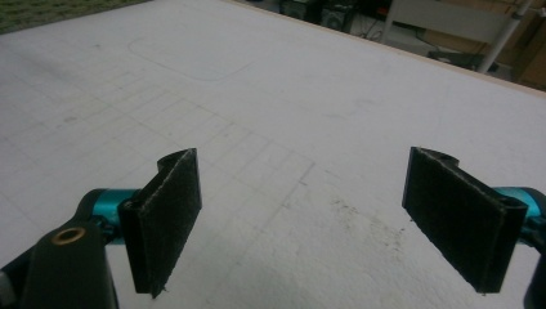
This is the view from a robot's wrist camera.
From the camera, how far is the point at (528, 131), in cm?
26.8
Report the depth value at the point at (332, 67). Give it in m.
0.332
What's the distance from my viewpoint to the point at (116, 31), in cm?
35.9
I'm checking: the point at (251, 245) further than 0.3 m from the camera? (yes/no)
no
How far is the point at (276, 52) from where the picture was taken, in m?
0.351
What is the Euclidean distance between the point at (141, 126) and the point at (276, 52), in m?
0.198
